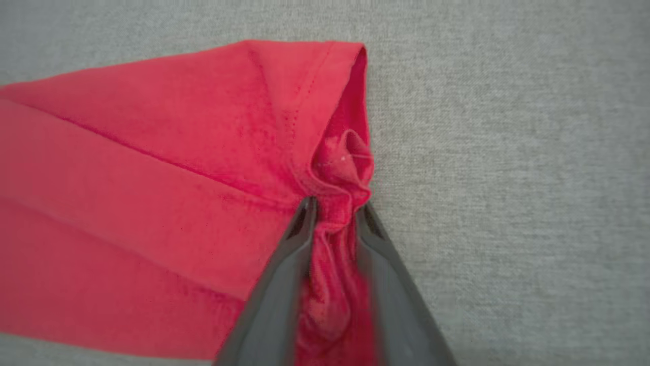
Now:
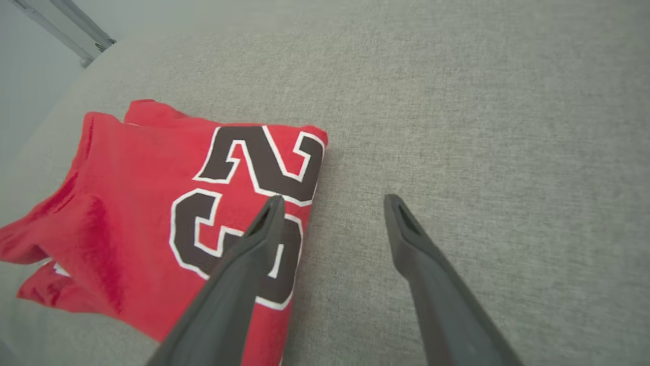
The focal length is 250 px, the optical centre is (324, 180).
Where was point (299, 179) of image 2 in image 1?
moved
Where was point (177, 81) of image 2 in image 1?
out of view
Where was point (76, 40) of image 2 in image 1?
out of view
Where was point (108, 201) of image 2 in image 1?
moved
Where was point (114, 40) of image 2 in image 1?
out of view
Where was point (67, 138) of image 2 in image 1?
out of view
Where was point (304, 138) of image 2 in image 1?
moved
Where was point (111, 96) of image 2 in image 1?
out of view
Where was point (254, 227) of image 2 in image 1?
on the gripper
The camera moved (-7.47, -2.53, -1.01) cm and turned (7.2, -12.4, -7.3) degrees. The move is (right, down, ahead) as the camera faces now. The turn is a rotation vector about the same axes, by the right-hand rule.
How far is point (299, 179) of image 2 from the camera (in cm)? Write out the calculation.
In image 1: it moved, so can't triangulate
Estimated depth ≈ 13.2 cm
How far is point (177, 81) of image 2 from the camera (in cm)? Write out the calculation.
In image 1: out of view, so can't triangulate
Estimated depth ≈ 27.1 cm
